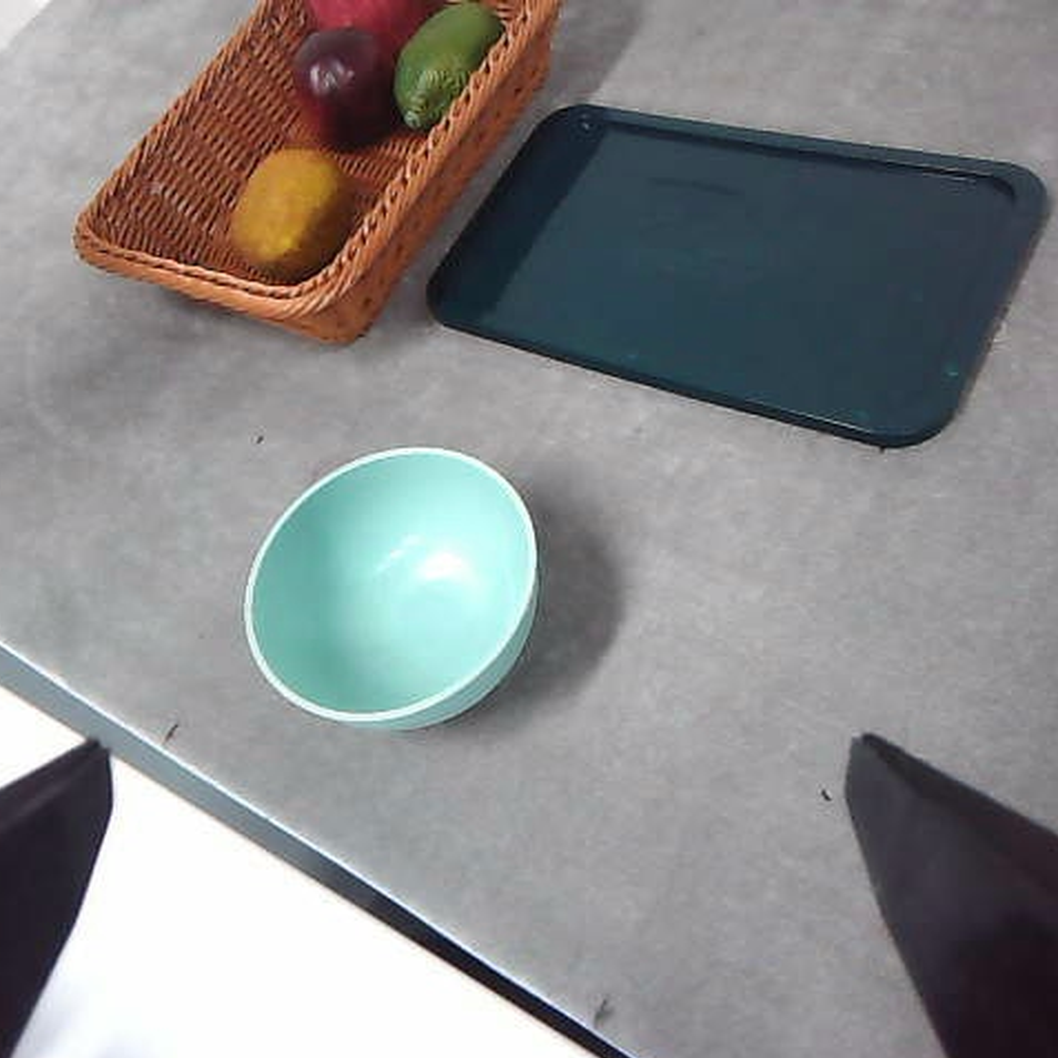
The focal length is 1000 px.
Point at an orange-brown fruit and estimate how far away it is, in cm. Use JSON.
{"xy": [289, 211], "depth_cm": 52.1}
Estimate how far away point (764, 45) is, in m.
0.562
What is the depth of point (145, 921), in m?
0.404
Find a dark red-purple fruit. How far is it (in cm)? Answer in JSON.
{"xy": [344, 74], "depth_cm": 56.2}
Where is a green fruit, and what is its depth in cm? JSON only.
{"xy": [444, 58], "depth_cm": 54.3}
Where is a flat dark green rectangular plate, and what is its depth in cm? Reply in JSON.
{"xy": [739, 267], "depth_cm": 48.3}
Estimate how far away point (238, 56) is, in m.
0.597
